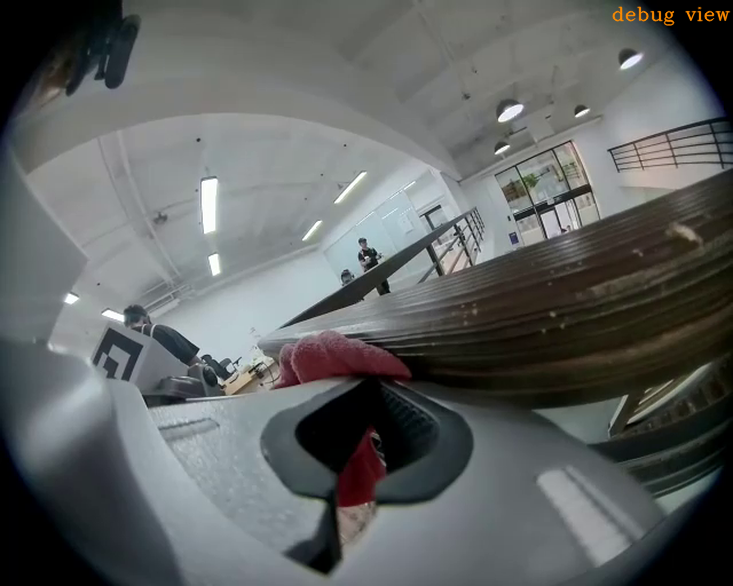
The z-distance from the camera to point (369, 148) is 3.56 meters.
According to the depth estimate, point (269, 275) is 5.44 meters from the camera.
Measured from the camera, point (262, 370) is 1.09 meters away.
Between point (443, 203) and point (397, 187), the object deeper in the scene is point (443, 203).
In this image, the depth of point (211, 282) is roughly 4.01 meters.
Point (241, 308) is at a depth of 4.65 meters.
